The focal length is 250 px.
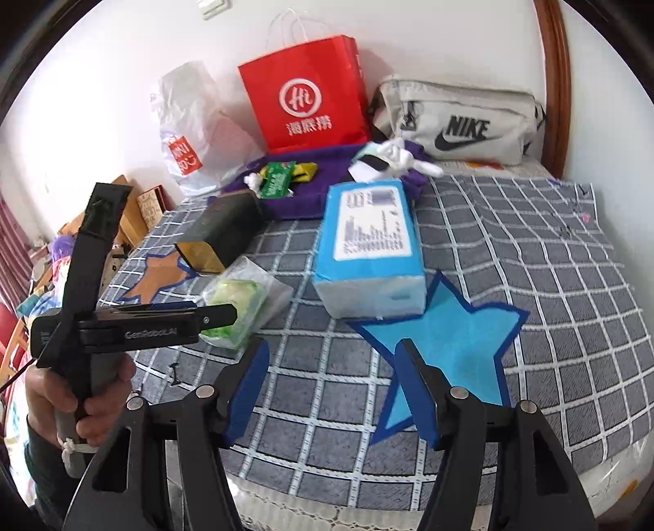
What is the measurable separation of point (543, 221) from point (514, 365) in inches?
9.54

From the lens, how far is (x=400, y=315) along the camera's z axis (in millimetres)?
221

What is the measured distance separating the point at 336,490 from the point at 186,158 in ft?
2.038

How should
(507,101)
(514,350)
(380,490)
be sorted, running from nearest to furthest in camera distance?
(380,490) → (514,350) → (507,101)

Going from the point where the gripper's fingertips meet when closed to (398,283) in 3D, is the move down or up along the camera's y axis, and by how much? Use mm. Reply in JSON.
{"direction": "up", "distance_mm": 33}

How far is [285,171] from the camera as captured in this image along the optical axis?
43.0 cm

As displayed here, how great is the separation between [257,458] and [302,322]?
0.135 metres

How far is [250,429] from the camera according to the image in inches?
6.91

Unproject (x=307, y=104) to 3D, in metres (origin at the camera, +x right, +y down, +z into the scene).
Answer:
(-0.048, -0.347, 0.415)

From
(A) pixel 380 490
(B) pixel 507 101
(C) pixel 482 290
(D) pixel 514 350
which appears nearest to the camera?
(A) pixel 380 490

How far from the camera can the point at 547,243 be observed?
0.758 feet

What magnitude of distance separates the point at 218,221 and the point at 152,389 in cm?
22.7

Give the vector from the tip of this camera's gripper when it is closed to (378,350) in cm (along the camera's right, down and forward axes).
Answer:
(3.8, 2.4, 7.4)

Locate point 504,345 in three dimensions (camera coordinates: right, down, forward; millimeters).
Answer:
(144, 56, 170)

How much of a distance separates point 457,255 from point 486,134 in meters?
0.306

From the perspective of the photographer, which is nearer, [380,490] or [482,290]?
[380,490]

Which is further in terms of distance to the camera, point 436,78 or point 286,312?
point 436,78

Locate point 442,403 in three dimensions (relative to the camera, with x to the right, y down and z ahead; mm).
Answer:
(36, 41, 69)

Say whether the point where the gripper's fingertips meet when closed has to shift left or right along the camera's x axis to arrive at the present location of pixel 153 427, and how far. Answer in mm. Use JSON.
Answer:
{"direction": "left", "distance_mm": 59}

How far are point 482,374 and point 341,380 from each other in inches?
4.54

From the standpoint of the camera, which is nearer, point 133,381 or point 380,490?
point 380,490

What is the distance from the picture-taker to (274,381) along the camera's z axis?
20.4 centimetres

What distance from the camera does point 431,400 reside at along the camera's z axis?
0.071 meters

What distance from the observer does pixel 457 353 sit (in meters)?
0.181

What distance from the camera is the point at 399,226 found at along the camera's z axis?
0.220m

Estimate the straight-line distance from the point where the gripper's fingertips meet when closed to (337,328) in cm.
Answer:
9.8

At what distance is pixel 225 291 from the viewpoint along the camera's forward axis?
0.255 m
